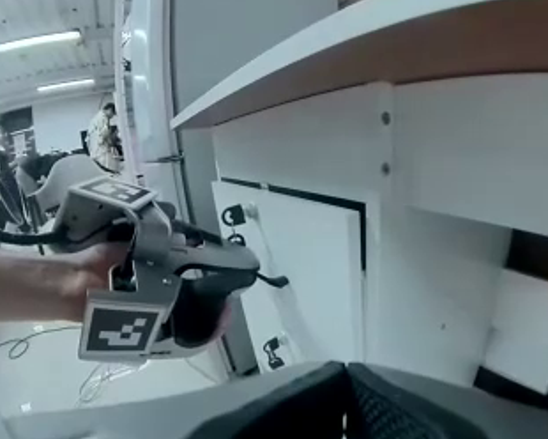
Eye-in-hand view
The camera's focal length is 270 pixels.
### Compute the depth difference, the spot at (165, 137) minus the spot at (205, 252).
A: 69 centimeters
B: 47 centimeters
C: 32 centimeters
D: 22 centimeters
C: 32 centimeters

### What's the straight distance from the spot at (165, 137) over to the spot at (290, 59)?
A: 126 centimeters
B: 82 centimeters
C: 53 centimeters
D: 34 centimeters
C: 53 centimeters

### What is the distance between the camera and the spot at (495, 390)?
A: 105 centimeters
B: 50 centimeters
B: 50 centimeters

